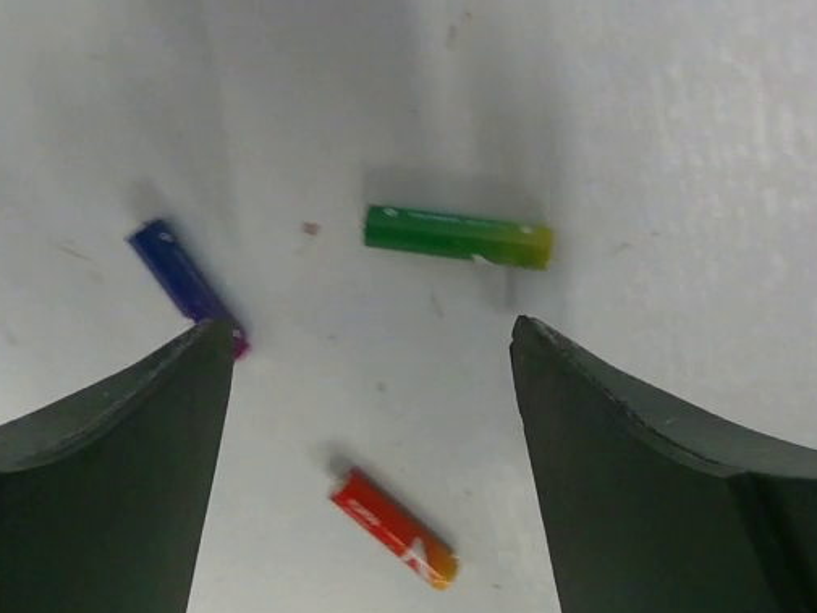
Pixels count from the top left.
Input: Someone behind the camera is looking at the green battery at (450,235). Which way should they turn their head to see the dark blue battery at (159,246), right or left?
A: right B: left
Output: B
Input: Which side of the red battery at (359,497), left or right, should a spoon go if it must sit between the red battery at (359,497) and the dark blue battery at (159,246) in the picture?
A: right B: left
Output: B
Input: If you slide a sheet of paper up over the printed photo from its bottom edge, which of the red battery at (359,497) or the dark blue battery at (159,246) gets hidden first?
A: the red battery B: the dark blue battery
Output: A
